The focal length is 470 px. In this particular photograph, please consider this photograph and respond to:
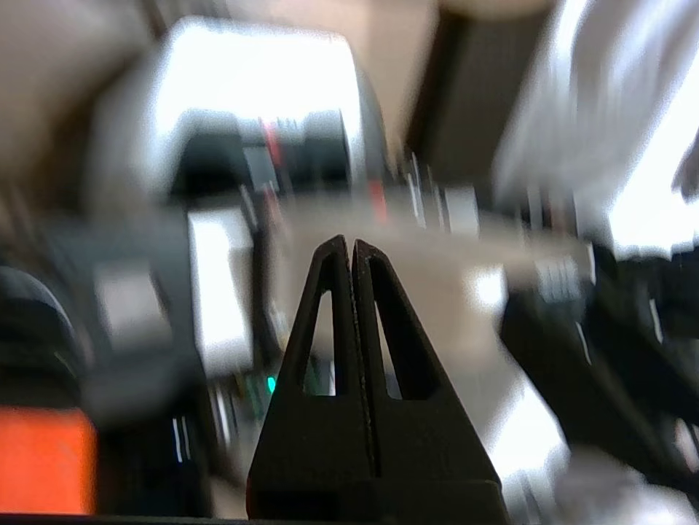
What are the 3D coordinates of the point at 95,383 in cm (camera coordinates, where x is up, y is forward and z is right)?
(-10.7, 40.2, -22.6)

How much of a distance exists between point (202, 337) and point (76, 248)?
5.51 inches

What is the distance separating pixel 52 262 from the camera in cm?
36.0

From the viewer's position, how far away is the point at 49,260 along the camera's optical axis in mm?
358

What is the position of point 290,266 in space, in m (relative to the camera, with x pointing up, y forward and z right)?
(-0.003, 0.467, -0.059)

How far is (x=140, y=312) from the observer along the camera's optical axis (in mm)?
409

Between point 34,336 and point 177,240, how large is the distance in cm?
14.0

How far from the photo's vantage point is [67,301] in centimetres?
37.4

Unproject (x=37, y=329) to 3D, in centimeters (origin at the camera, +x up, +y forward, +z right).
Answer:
(-5.5, 36.7, -25.7)

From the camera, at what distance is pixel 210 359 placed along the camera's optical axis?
456mm

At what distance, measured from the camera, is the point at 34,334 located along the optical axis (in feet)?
1.206

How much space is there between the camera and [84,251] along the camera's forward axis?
372 mm

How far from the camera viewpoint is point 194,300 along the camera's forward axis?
43.1 centimetres

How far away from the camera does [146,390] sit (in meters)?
0.430
